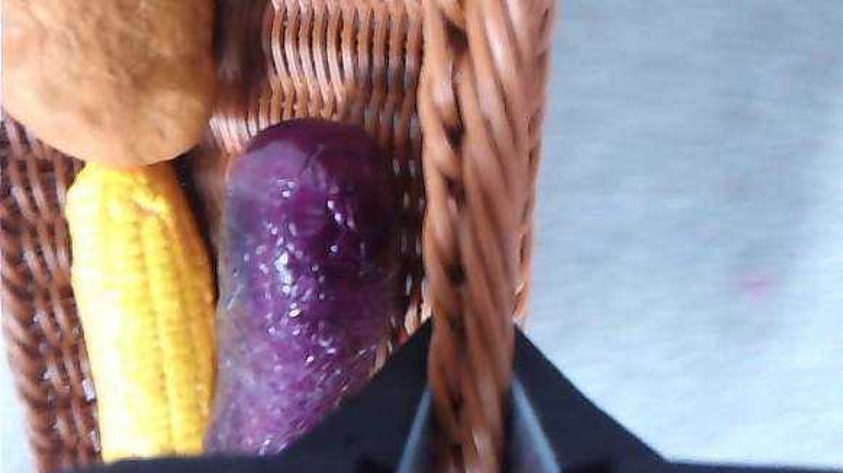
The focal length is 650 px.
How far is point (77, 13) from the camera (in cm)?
16.3
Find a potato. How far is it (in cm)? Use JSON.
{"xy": [93, 6], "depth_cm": 16.4}
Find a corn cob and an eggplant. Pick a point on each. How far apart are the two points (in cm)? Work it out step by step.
Corn cob: at (138, 311), depth ≈ 19.5 cm
Eggplant: at (303, 282), depth ≈ 13.9 cm
Gap in the image plane ≈ 6.5 cm
Depth gap = 19.5 - 13.9 = 5.6 cm
Total distance = √(gap in the image plane² + depth gap²) = √(6.5² + 5.6²) = 8.6 cm
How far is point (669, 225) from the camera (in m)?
0.25
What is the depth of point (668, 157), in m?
0.25
